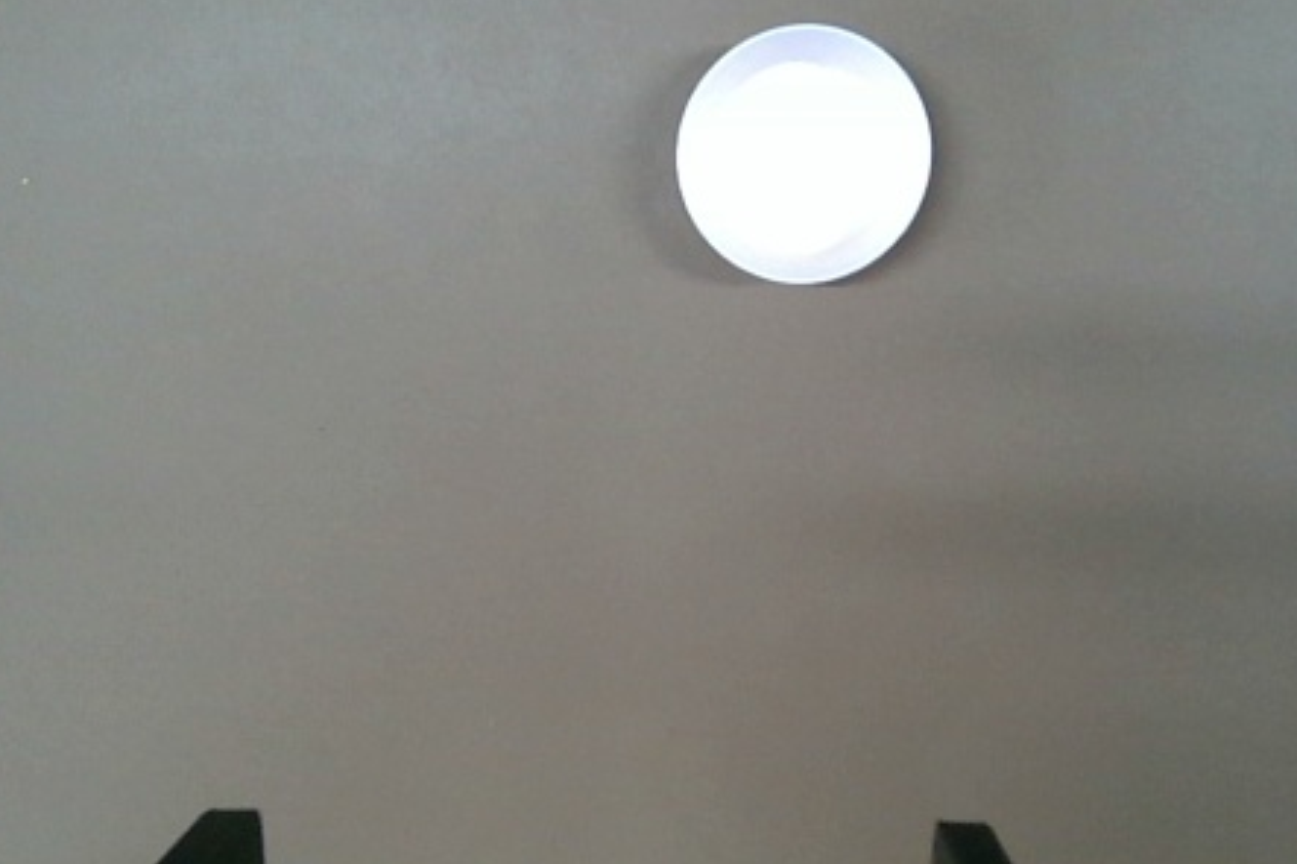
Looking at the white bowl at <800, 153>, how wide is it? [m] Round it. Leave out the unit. 0.12
